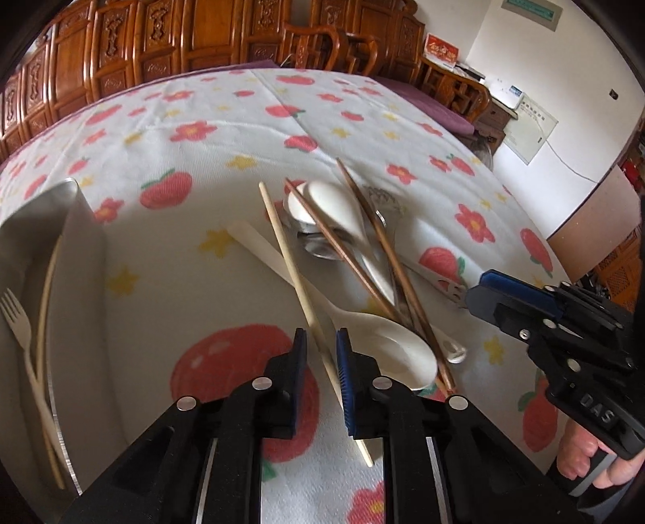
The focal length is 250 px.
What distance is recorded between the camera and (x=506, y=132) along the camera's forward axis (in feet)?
3.624

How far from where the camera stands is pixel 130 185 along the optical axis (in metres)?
0.163

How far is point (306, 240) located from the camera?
0.161m

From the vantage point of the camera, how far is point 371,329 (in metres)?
0.136

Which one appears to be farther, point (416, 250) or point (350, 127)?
point (350, 127)

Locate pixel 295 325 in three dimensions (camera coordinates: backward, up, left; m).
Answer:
(-0.136, -0.029, 0.015)

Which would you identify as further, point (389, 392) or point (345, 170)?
point (345, 170)

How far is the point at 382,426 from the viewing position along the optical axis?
0.213 ft

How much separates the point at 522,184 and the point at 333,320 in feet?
5.835

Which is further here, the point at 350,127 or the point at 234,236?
the point at 350,127

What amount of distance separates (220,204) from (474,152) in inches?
66.34

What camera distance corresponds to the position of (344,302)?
0.149 meters

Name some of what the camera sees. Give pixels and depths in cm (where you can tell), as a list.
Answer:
- pale chopstick (282,250): 15.0 cm
- white plastic spoon (387,343): 13.3 cm
- white ceramic spoon (335,206): 15.8 cm
- metal tray (77,226)
- white plastic fork (16,319)

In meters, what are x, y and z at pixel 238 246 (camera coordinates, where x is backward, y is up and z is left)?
(-0.154, 0.018, 0.055)

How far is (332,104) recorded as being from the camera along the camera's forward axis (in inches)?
12.62

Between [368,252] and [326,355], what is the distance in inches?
2.91

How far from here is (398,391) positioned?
0.073 m

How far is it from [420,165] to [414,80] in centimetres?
133.1
